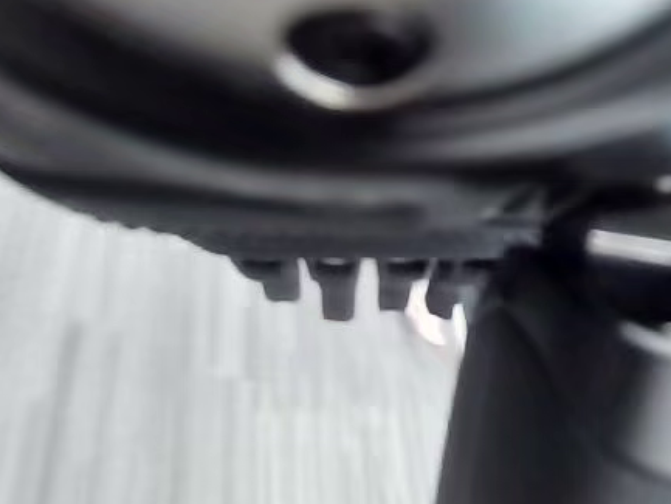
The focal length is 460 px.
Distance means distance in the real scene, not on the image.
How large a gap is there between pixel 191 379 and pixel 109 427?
0.542 feet

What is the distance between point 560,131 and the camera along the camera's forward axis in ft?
0.147

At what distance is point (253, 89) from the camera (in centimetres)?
4.6

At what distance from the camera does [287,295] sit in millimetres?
148

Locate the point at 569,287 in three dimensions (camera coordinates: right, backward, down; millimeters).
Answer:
(25, -48, 4)

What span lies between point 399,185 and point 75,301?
800mm

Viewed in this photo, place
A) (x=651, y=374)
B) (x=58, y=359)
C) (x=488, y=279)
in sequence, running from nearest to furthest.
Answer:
(x=651, y=374), (x=488, y=279), (x=58, y=359)

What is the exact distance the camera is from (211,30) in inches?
1.74

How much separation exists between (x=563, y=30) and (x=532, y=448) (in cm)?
4.1

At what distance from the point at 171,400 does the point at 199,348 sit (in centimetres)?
11.4

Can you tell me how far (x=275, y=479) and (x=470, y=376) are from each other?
100.3 cm

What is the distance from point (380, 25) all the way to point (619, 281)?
1.37 inches

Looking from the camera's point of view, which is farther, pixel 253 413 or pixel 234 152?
pixel 253 413

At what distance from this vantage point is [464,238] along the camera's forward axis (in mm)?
63

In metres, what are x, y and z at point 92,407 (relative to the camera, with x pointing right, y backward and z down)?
(-0.364, -0.705, 0.236)

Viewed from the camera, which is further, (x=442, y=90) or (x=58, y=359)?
(x=58, y=359)

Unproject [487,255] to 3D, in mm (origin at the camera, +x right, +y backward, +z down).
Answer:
(23, -68, 1)

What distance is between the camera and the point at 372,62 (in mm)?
45

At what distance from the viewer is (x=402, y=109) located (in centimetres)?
4.7

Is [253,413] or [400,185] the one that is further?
[253,413]

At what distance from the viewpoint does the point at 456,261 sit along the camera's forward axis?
8.8 centimetres

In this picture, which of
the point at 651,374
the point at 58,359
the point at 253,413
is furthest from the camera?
the point at 253,413

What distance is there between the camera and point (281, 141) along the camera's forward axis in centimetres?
4.8
